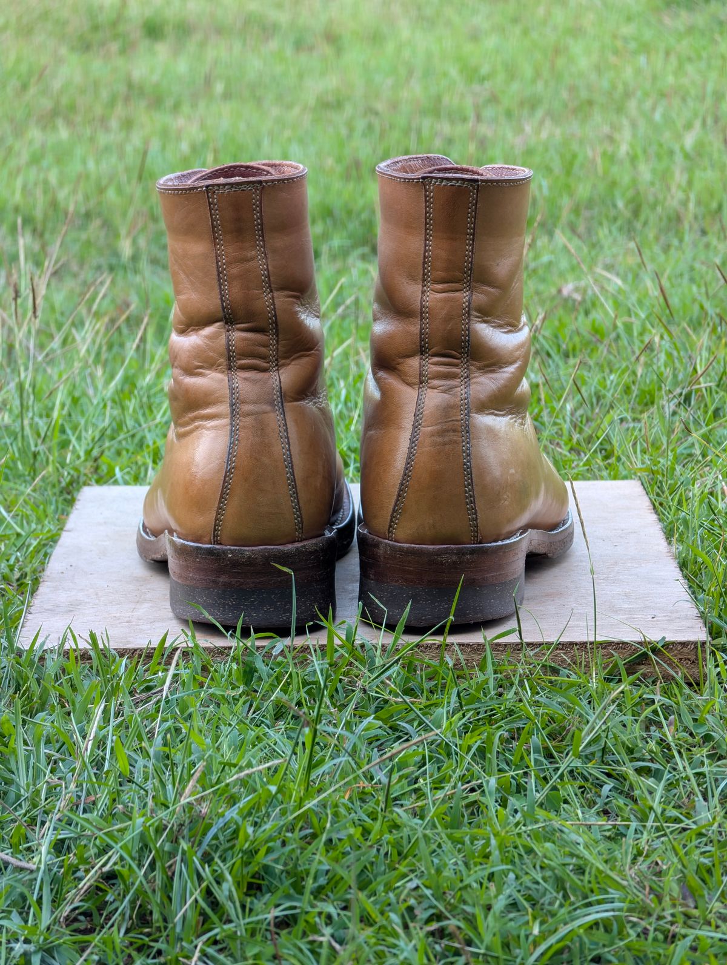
### Determine the physical width of the pair of tan leather boots at (415, 405). [centimetres] Number only.
19.1

### In this picture, how far from the camera is the tan leather boot at (451, 401) in centimetres? Number only.
66.5

### Range to the pair of tan leather boots at (415, 405) in centimetres? Number only.
66.8

